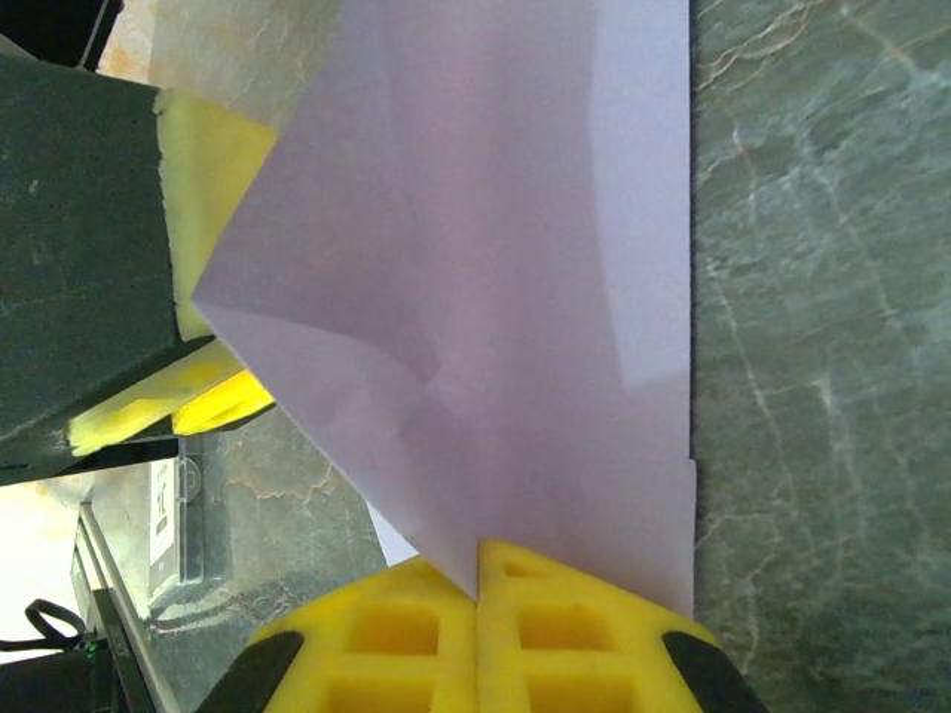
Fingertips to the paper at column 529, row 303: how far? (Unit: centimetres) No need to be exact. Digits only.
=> 5
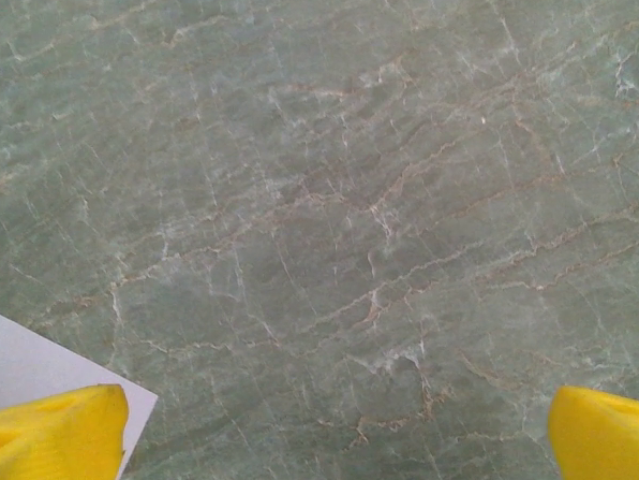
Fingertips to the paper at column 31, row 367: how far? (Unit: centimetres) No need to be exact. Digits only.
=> 21
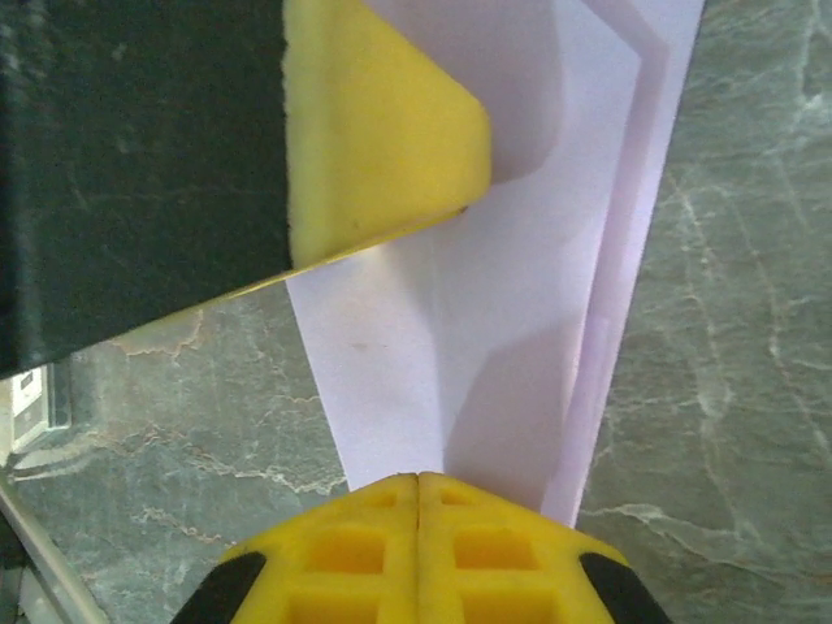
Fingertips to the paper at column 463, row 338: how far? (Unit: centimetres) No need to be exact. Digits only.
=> 3
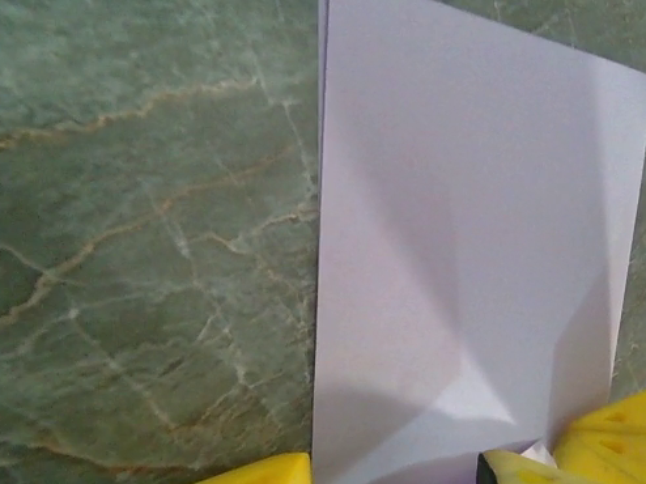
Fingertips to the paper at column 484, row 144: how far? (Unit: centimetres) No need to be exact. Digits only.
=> 7
